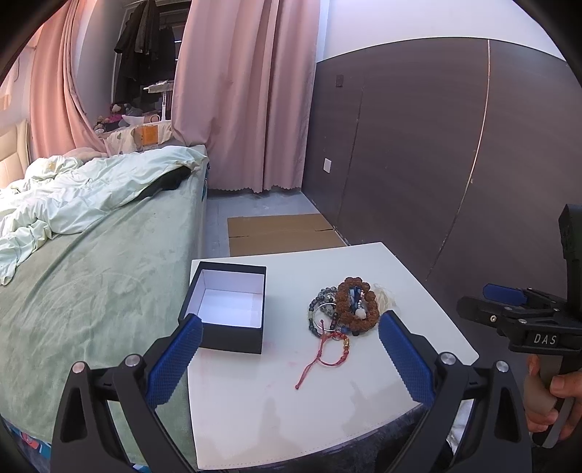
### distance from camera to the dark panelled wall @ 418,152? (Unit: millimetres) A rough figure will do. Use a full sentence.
The distance from the camera to the dark panelled wall @ 418,152 is 738mm.

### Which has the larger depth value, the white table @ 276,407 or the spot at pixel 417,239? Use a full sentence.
Of the white table @ 276,407 and the spot at pixel 417,239, the camera is farther from the spot at pixel 417,239.

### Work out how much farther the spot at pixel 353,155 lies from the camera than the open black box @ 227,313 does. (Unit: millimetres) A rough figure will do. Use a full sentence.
Relative to the camera, the spot at pixel 353,155 is deeper than the open black box @ 227,313 by 857mm.

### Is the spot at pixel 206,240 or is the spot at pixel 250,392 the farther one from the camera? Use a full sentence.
Measured from the camera, the farther of the spot at pixel 206,240 and the spot at pixel 250,392 is the spot at pixel 206,240.

